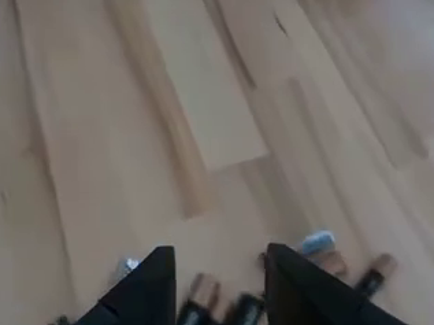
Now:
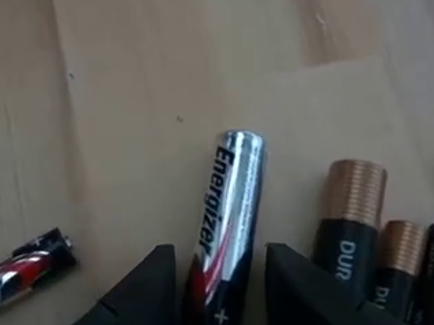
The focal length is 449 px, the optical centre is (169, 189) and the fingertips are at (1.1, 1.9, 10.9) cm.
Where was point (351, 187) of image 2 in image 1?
[198, 285]
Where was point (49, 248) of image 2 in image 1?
out of view
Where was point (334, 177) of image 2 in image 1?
[196, 281]
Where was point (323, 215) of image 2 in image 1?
[189, 299]
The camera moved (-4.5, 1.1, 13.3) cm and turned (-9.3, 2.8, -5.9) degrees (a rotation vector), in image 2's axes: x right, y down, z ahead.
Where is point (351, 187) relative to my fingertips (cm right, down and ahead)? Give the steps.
In image 1: (198, 285)
Lens distortion: small
Corrected for the turn = (198, 285) rotated by (9.3, -2.8, 5.9) degrees = (170, 212)
Parallax in x = 170 − 351 = -181 px
Pixels from centre = 170 − 169 = 1 px
Depth = (focal length × move right − pixels from centre × move ahead) / parallax = (449 × (-4.5) − 1 × 13.3) / (-181) = (-2020.5 − 13.3) / (-181) = -2033.8 / (-181) = 11.2 cm
Right of the camera = (x − centre x) × depth / focal length = (351 − 169) × 11.2 / 449 = 4.5 cm
Down from the camera = (y − centre y) × depth / focal length = (187 − 189) × 11.2 / 449 = 0.0 cm
Offset = (right, down, depth) − fingertips = (4.5, 0.0, 11.2) − (1.1, 1.9, 10.9) = (3.4, -1.9, 0.3) cm
If I closed now, would that point be between the fingertips? maybe
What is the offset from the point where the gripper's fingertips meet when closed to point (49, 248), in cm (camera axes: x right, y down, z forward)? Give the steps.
In image 1: out of view, so can't triangulate
Estimated depth ≈ 10.5 cm
Right of the camera = (x − centre x) × depth / focal length = (49 − 169) × 10.5 / 449 = -2.8 cm
Down from the camera = (y − centre y) × depth / focal length = (248 − 189) × 10.5 / 449 = 1.4 cm
Offset = (right, down, depth) − fingertips = (-2.8, 1.4, 10.5) − (1.1, 1.9, 10.9) = (-3.9, -0.5, -0.4) cm
If I closed now, would that point be between the fingertips? maybe
